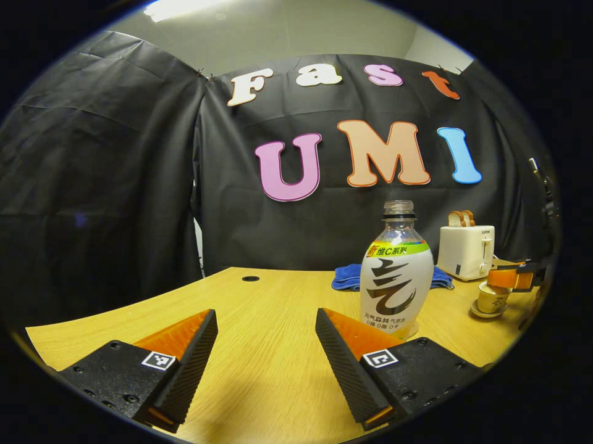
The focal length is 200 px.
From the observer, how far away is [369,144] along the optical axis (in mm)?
735

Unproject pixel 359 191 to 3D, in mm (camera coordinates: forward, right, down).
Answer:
(772, 258, -140)

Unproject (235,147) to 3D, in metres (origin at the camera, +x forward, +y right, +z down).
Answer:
(0.895, -0.297, -0.429)

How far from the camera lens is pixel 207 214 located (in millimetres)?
843

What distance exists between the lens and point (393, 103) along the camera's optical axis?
70.5 cm

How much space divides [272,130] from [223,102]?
0.425m

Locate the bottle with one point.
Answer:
[396, 277]

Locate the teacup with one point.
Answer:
[491, 300]

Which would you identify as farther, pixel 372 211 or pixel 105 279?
pixel 372 211

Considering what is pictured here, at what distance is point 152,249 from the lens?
0.634 metres

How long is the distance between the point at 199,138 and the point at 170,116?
0.219 meters

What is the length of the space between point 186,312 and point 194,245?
0.561 m

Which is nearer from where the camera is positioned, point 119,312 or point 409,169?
point 119,312

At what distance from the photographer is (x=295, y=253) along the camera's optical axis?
0.849 metres

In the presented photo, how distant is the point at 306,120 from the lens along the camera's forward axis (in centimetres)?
80.5

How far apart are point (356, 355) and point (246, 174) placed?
917mm

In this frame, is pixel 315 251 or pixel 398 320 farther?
pixel 315 251

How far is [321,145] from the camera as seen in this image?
0.796 metres

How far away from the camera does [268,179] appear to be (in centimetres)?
87.2
